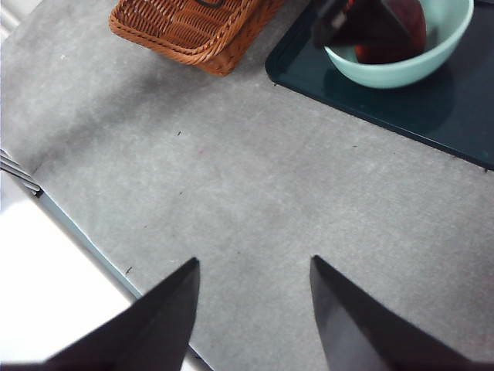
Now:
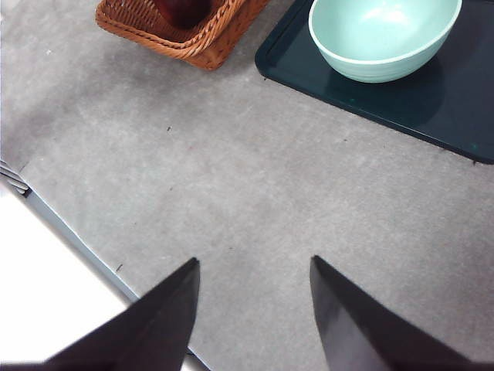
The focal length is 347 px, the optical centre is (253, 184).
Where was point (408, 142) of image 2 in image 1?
[419, 149]
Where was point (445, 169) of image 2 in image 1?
[456, 177]
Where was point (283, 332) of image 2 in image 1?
[291, 338]
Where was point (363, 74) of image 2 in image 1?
[373, 80]
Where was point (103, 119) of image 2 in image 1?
[114, 123]
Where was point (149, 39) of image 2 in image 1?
[161, 44]
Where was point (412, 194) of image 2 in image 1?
[422, 201]
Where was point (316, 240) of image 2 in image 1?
[324, 246]
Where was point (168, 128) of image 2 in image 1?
[179, 133]
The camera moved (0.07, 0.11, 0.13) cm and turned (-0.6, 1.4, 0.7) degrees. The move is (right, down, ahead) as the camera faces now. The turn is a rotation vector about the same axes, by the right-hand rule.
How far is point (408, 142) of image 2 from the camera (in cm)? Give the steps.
In image 1: (419, 149)
Lens distortion: small
Corrected for the turn = (419, 149) rotated by (0.6, -1.4, -0.7) degrees = (408, 144)
Parallax in y = 144 - 142 = 2 px, too small to triangulate
Depth ≈ 30.0 cm
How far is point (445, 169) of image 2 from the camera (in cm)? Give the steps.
In image 1: (456, 177)
Lens distortion: small
Corrected for the turn = (456, 177) rotated by (0.6, -1.4, -0.7) degrees = (445, 171)
Parallax in y = 171 - 169 = 2 px, too small to triangulate
Depth ≈ 28.1 cm
